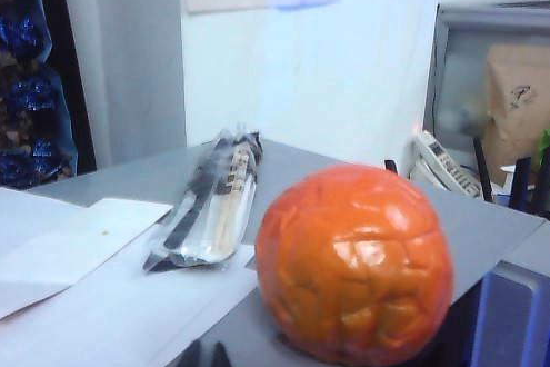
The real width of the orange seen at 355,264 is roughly 7 cm.
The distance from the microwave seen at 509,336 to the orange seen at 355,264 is 17 cm.
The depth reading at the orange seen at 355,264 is 17 cm.
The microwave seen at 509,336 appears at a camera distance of 28 cm.
